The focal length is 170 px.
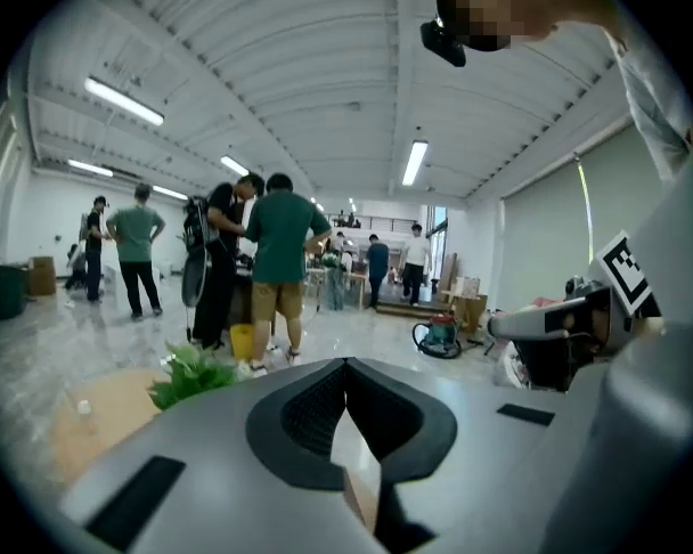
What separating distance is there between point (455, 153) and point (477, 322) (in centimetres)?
273.0

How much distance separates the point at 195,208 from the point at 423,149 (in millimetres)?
2520

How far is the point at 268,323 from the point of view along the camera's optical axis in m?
1.196

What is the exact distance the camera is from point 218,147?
2.234 m

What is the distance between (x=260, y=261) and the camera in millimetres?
1116

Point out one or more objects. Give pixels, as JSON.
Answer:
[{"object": "plant", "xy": [192, 373]}]

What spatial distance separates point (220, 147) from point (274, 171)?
1.241m

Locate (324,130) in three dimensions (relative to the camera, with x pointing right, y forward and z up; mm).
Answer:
(-315, 2040, 2132)

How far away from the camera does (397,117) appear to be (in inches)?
59.09

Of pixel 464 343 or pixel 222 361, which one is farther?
pixel 464 343

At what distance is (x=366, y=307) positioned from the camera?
3.795 m

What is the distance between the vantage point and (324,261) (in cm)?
308.5

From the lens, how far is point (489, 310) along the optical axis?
7.641 feet

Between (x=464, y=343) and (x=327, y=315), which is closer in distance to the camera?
(x=464, y=343)

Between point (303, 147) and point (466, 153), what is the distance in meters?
2.641

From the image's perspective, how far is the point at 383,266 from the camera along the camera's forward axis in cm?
349.3

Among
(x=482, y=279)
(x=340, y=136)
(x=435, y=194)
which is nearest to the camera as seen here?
(x=340, y=136)

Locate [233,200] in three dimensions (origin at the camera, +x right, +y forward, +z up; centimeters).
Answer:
(-93.8, 120.2, 63.9)
